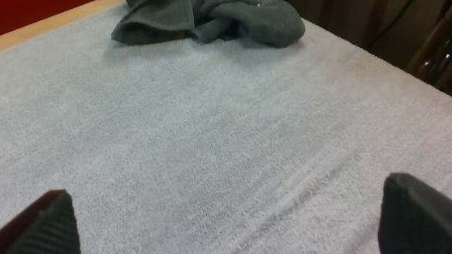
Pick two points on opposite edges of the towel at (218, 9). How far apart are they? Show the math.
True size ≈ 25.7 cm
Opposite edges: (129, 7), (296, 11)
Size in pixels = sqrt((296 - 129)^2 + (11 - 7)^2) = 167 px
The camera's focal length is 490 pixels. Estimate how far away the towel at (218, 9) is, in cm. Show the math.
Distance from the camera = focal length * true size / size in pixels = 490 * 25.7 / 167 = 75.4 cm
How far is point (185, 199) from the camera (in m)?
0.53
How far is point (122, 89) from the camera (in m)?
0.66
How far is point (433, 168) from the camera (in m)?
0.59
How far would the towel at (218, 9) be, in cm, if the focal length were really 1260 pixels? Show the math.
Distance from the camera = focal length * true size / size in pixels = 1260 * 25.7 / 167 = 193.9 cm
